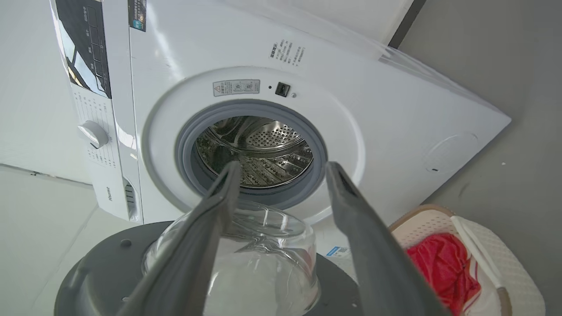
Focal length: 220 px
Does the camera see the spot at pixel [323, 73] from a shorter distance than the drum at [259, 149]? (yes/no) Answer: Yes
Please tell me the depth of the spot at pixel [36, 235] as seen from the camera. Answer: Roughly 987 millimetres.
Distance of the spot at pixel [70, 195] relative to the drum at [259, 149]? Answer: 1095 millimetres or so.
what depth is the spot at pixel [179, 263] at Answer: Maybe 62 millimetres.
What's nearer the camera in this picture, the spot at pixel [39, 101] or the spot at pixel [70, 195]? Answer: The spot at pixel [39, 101] sits closer.
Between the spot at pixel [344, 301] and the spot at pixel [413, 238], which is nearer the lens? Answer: The closer one is the spot at pixel [344, 301].
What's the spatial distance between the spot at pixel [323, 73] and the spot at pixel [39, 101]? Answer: Somewhere around 1246 millimetres.
